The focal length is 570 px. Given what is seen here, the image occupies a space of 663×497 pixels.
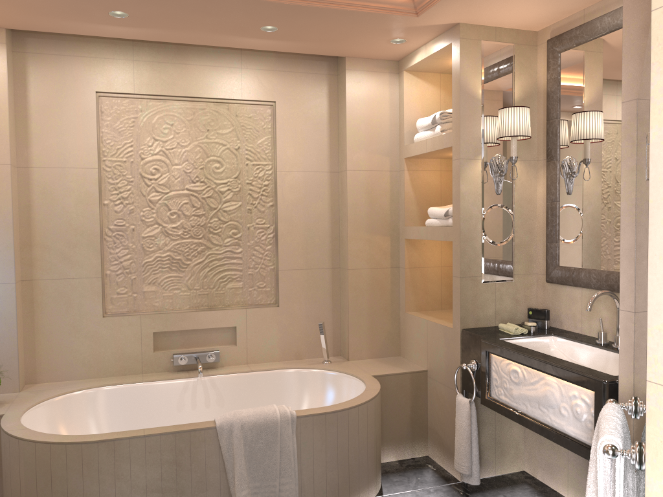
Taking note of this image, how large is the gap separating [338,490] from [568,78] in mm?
2381

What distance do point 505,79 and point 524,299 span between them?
1.23m

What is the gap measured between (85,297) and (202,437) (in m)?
1.31

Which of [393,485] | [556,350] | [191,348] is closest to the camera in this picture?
[556,350]

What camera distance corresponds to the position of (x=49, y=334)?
3.31m

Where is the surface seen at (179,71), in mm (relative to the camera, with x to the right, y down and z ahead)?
(-925, -1074, 3483)

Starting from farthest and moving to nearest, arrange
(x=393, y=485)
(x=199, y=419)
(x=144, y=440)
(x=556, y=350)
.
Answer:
(x=199, y=419)
(x=393, y=485)
(x=556, y=350)
(x=144, y=440)

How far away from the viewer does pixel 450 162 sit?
384 cm

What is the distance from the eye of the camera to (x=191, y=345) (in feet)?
11.8

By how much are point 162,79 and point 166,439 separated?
210 cm

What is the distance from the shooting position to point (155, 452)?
8.21 feet

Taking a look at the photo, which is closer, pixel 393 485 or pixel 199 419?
pixel 393 485

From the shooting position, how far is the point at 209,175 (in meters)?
3.59

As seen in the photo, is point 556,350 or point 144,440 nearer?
point 144,440

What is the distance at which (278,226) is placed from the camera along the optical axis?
12.2ft

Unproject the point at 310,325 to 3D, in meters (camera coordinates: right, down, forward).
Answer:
(-0.14, 0.51, 3.81)

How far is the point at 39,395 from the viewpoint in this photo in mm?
3085

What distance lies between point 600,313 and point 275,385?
6.23 feet

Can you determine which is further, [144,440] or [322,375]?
[322,375]

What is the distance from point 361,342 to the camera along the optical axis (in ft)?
12.4

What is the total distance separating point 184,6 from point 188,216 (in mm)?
1258

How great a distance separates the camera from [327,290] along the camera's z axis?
3.84m

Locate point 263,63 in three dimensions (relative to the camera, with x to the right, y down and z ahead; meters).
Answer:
(-0.43, -1.18, 3.64)
